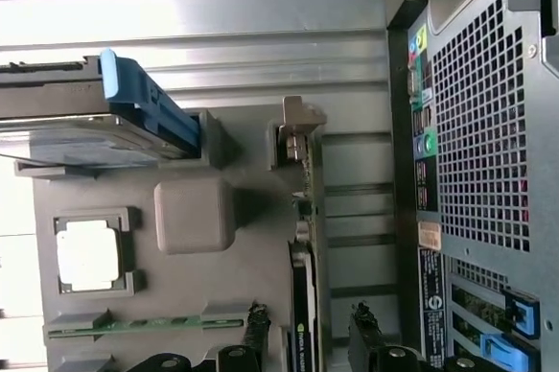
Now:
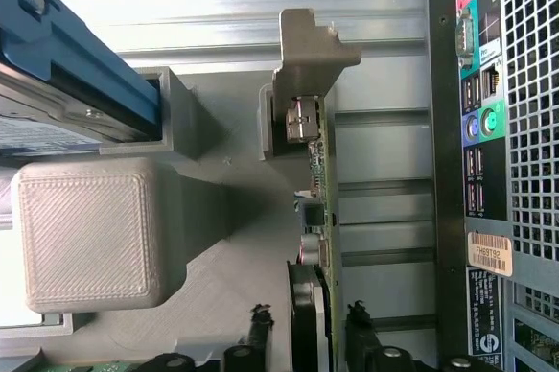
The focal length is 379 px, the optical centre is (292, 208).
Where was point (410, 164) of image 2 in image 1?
[377, 172]
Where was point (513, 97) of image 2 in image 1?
[439, 128]
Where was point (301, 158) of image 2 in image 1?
[296, 169]
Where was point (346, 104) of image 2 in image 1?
[331, 128]
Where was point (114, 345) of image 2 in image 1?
[161, 306]
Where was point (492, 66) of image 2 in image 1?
[429, 105]
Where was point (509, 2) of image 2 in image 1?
[436, 65]
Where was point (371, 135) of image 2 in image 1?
[349, 150]
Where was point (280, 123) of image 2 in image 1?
[282, 145]
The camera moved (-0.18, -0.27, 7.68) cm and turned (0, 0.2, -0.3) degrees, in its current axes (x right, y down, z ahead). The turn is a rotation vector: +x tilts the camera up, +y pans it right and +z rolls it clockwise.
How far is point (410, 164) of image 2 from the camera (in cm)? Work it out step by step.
In image 1: (377, 172)
Lens distortion: small
With the camera's turn undone = (377, 172) rotated by (0, -0.2, 0.3) degrees = (376, 172)
Shift in x = 376 - 410 = -34 px
Pixels from centre = 376 - 292 = 84 px
Depth = (focal length × move right - pixels from centre × move ahead) / shift = (379 × (-0.18) - 84 × 7.68) / (-34) = (-68.22 - 645.12) / (-34) = -713.34 / (-34) = 21.0 cm
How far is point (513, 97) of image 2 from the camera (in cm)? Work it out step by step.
In image 1: (439, 128)
Lens distortion: small
With the camera's turn undone = (439, 128) rotated by (0, -0.2, 0.3) degrees = (438, 129)
Shift in x = 438 - 513 = -75 px
Pixels from centre = 438 - 292 = 146 px
Depth = (focal length × move right - pixels from centre × move ahead) / shift = (379 × (-0.18) - 146 × 7.68) / (-75) = (-68.22 - 1121.28) / (-75) = -1189.5 / (-75) = 15.9 cm
